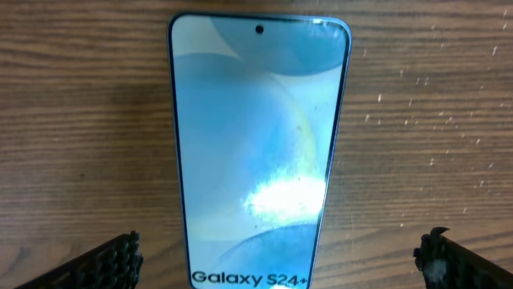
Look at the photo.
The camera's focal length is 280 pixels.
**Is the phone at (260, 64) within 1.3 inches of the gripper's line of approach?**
no

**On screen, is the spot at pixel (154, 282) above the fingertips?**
no

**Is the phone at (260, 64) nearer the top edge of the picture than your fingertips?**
yes

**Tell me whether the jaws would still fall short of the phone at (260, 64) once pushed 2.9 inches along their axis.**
no

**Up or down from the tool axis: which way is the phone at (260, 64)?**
up

